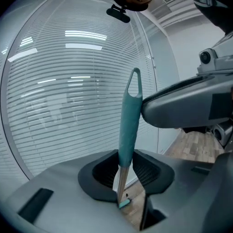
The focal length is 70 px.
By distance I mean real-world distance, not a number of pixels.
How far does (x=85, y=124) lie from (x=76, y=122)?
0.137 ft

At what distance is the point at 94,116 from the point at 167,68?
3.706 feet

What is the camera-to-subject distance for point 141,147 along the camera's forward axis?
0.535 meters

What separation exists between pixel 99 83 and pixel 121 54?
278 millimetres

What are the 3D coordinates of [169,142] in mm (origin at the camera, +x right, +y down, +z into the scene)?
(860, 433, 895)

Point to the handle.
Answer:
(129, 118)

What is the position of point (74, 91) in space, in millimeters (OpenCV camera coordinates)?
(-198, -113, 294)

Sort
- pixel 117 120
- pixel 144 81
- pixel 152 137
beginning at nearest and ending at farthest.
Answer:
pixel 117 120, pixel 144 81, pixel 152 137

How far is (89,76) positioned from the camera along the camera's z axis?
1.034 ft

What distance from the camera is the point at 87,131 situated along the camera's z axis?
33.7cm

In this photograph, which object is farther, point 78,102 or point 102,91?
point 102,91

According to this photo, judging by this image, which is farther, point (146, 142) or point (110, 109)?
point (146, 142)

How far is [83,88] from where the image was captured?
310 millimetres

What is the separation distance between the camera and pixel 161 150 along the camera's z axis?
0.766 m

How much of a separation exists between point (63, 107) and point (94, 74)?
0.223m

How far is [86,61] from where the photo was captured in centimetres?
29.5

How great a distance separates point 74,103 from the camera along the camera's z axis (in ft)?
0.980

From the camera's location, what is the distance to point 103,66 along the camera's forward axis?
338 mm
